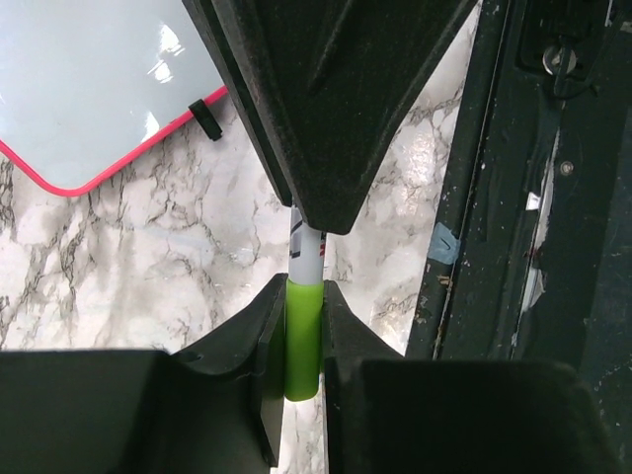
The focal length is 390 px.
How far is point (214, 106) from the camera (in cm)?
34.4
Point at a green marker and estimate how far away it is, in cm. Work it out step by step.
Pixel: (303, 293)
Opposite edges: (286, 303), (322, 304)
Size in pixels = √((322 − 286)² + (304 − 303)²) = 36 px
Real size ≈ 1.0 cm
Distance = focal length × real size ÷ size in pixels = 390 × 1.0 ÷ 36 = 10.8 cm
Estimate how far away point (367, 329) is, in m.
0.10
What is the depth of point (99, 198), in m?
0.34
